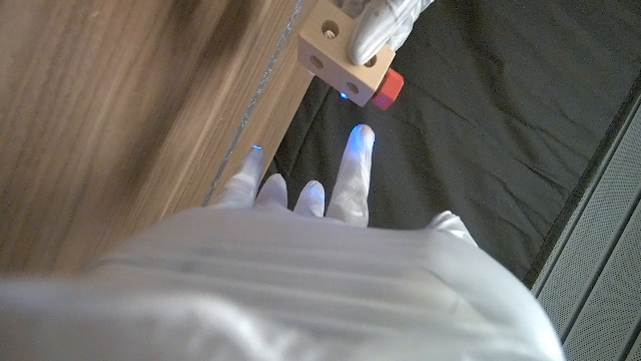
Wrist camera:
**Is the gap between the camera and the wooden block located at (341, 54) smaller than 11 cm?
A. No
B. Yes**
A.

